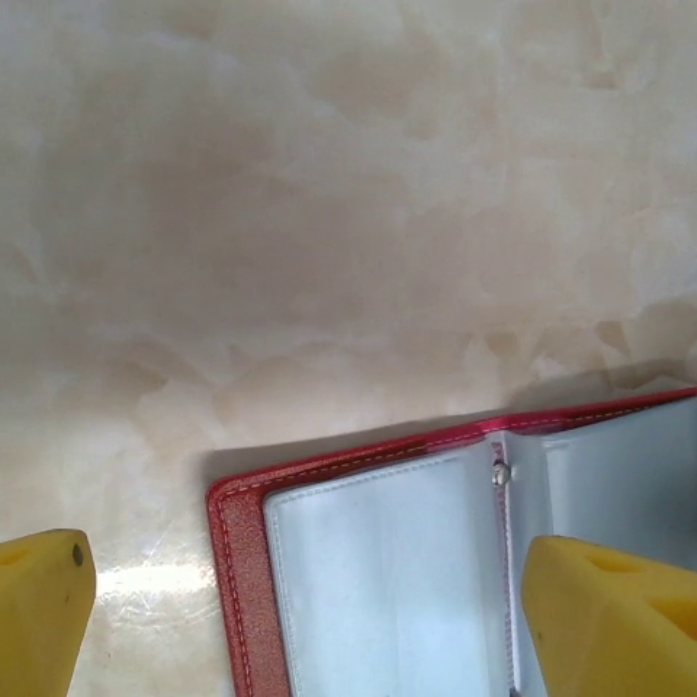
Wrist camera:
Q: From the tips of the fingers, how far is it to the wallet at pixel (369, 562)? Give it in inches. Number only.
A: 2.1
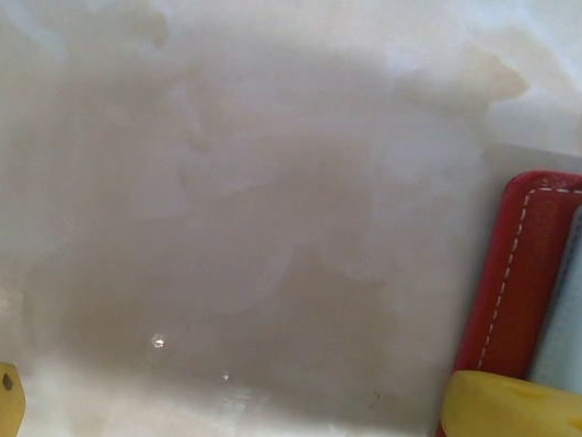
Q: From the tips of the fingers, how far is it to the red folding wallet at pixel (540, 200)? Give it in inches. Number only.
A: 2.9
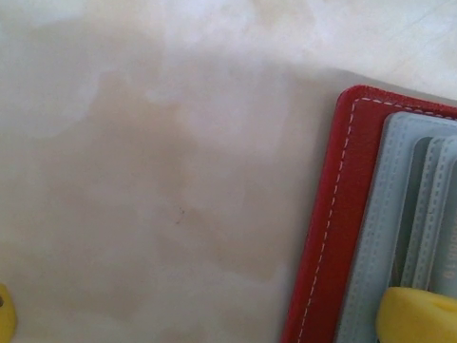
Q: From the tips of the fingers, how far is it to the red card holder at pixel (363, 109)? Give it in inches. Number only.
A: 2.5
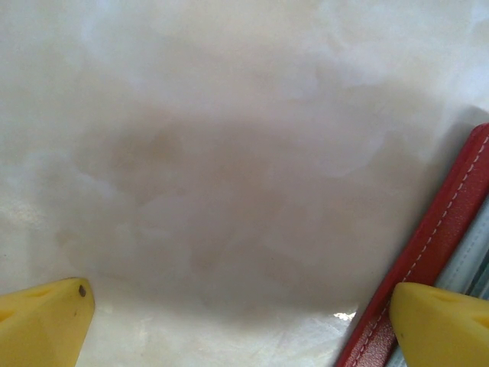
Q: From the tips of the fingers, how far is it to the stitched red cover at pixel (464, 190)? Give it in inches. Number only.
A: 2.9
